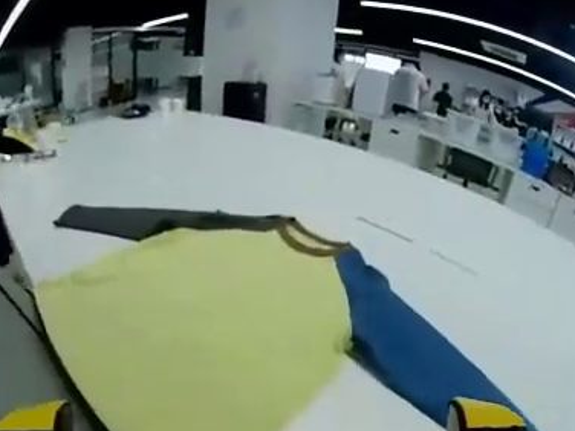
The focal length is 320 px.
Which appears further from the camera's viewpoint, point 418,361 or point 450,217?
point 450,217

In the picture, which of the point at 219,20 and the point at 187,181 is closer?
the point at 187,181

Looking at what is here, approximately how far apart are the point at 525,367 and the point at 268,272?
409mm

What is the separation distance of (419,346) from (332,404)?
147mm

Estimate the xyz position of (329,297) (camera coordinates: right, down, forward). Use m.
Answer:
(0.058, 0.109, 0.424)

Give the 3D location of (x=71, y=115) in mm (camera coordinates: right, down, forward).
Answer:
(-3736, -1949, 4633)

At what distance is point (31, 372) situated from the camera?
23.7 centimetres

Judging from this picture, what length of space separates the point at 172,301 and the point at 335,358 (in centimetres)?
21.1

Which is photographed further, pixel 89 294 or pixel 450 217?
pixel 450 217

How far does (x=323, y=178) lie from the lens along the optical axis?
34.53 inches

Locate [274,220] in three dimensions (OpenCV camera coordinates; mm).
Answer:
(-24, 10, 592)

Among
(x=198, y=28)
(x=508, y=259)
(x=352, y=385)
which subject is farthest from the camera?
(x=198, y=28)

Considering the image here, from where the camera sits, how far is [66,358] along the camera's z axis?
0.264 m

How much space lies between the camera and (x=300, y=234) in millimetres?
565

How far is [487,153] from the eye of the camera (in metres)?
2.108

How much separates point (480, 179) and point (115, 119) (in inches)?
125.86

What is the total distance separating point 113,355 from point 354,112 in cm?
261.2

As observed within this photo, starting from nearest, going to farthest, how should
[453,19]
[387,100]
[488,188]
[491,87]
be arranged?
[387,100]
[488,188]
[453,19]
[491,87]

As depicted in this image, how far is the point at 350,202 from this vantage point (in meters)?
0.747

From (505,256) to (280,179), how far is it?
58.5cm

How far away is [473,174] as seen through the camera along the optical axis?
2.920 meters

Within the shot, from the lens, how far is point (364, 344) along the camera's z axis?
33.8 centimetres

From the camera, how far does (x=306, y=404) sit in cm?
27.2
